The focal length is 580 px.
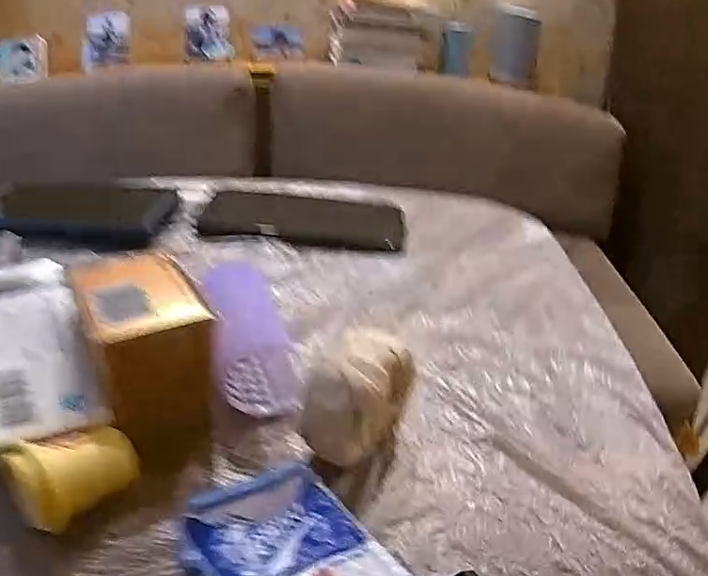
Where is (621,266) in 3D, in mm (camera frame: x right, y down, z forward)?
(794, -101, 1593)

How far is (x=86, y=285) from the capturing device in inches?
8.96

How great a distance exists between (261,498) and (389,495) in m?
0.062

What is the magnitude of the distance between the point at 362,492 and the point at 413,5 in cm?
154.9

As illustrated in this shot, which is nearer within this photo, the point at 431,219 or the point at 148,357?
the point at 148,357

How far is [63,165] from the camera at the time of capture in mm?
1275

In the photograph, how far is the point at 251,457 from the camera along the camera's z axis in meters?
0.230

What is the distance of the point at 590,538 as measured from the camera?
218 mm

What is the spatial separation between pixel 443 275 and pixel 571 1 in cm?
158.7

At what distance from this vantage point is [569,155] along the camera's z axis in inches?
56.91

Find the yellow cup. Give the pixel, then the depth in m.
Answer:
(72, 477), 0.179 m

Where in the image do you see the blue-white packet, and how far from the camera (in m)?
(298, 571), 0.161 m

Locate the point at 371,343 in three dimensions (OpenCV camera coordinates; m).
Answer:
(0.007, 0.021, 0.224)

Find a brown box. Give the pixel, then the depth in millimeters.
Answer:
(152,336), 208 millimeters

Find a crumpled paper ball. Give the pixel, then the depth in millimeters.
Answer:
(359, 392), 205 millimeters

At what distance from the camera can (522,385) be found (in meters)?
0.297

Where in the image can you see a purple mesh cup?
(251,336)

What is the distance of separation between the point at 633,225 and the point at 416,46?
75.7cm

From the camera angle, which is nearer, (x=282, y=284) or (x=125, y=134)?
(x=282, y=284)

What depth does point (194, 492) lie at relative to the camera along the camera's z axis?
0.211 meters

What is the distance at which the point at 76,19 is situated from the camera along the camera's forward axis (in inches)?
54.46

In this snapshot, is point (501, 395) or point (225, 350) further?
point (501, 395)
